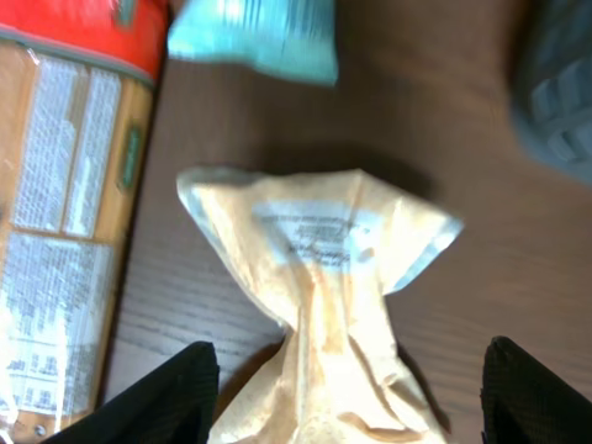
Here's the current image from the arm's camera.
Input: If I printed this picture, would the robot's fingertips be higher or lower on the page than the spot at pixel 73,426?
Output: higher
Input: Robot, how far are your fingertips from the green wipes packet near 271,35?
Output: 0.166 meters
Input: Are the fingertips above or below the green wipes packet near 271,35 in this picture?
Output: below
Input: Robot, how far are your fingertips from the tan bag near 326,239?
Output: 0.099 meters
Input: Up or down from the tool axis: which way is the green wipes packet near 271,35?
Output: up
